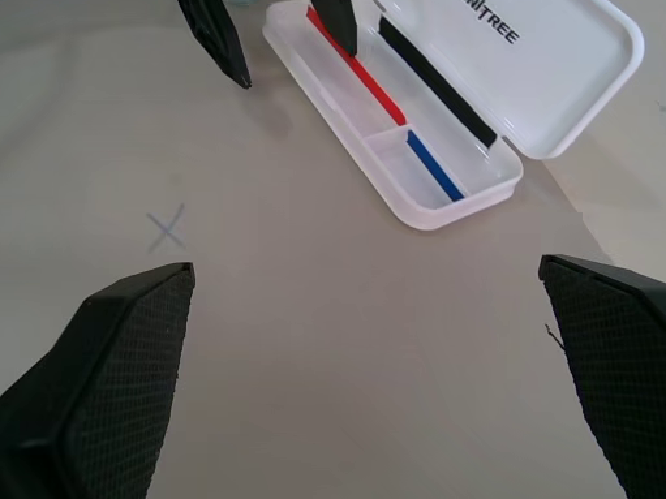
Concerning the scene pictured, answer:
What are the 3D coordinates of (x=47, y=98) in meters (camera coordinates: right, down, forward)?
(-0.158, -0.084, 0.279)

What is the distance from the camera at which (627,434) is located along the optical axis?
75 mm

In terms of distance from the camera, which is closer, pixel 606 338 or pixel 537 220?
pixel 606 338

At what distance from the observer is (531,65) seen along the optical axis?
28.9cm

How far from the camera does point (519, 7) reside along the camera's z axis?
0.926 ft

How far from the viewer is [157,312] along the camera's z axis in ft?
0.270

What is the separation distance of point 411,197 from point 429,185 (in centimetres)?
1.6

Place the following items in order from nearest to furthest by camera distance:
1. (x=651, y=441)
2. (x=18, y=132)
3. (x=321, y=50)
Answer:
(x=651, y=441) → (x=18, y=132) → (x=321, y=50)

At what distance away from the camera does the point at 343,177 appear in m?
0.279

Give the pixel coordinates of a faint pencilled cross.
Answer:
(168, 229)

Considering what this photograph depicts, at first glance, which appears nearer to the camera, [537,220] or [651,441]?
[651,441]

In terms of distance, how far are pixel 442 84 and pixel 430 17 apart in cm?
4.7

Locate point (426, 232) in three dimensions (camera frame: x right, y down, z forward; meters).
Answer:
(0.048, -0.009, 0.266)

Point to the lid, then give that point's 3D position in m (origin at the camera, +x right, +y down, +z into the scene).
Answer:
(529,30), at (0.109, -0.121, 0.282)

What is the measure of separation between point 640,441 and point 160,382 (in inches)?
2.82

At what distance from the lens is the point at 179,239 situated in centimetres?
23.8

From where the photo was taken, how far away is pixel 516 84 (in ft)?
0.981

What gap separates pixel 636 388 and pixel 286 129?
0.807 feet

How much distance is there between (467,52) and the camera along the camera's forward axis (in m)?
0.321
